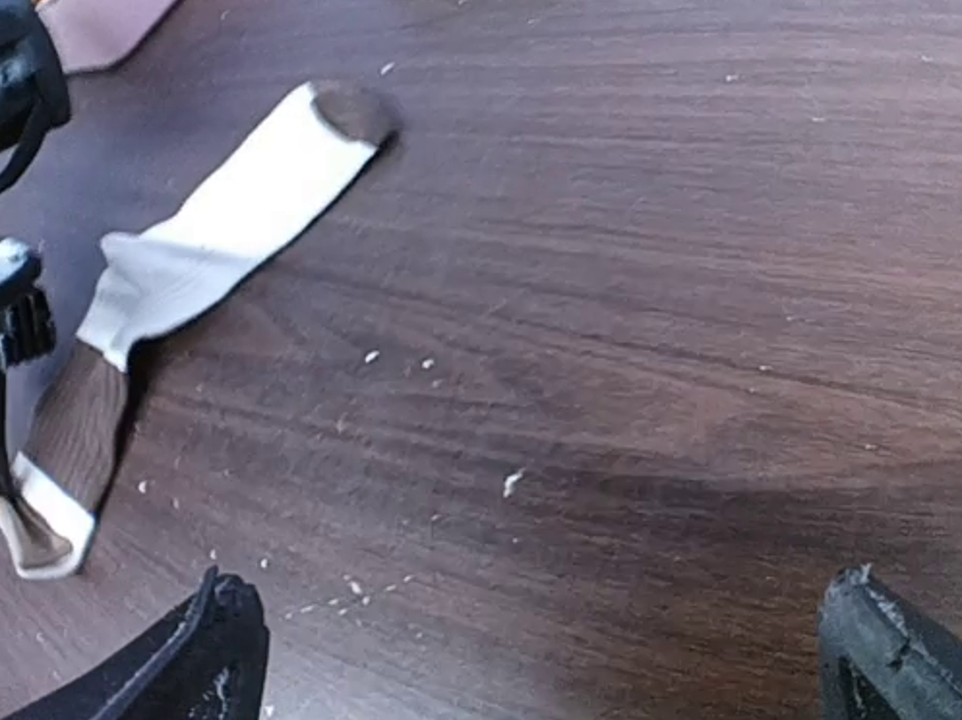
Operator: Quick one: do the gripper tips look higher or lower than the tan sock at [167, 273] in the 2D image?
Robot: Lower
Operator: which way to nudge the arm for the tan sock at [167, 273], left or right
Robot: Left
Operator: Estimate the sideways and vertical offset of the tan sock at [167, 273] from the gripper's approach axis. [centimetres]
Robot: Left by 16.4 cm and down by 2.1 cm
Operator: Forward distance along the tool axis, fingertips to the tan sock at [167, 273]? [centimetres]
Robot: 17.8 cm
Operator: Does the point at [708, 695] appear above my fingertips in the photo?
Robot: No
